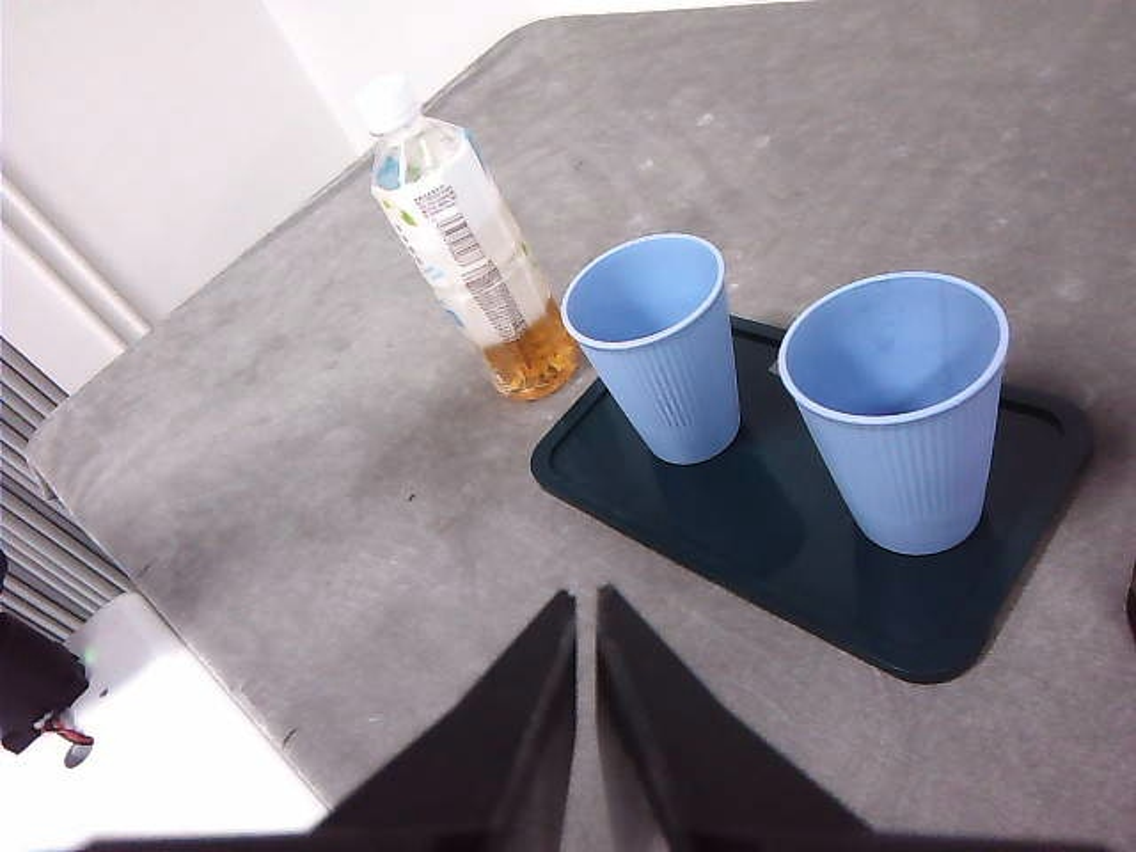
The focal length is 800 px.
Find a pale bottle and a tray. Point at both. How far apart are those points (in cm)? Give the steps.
Pale bottle: pixel (471, 249), depth ≈ 43.8 cm
Tray: pixel (941, 613), depth ≈ 34.0 cm
Difference in the image plane ≈ 27.6 cm
Depth difference = 43.8 - 34.0 = 9.8 cm
Distance = √(difference in the image plane² + depth difference²) = √(27.6² + 9.8²) = 29.3 cm
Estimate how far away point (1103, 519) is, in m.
0.345
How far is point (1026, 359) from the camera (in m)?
0.412
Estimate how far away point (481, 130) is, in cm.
83.9
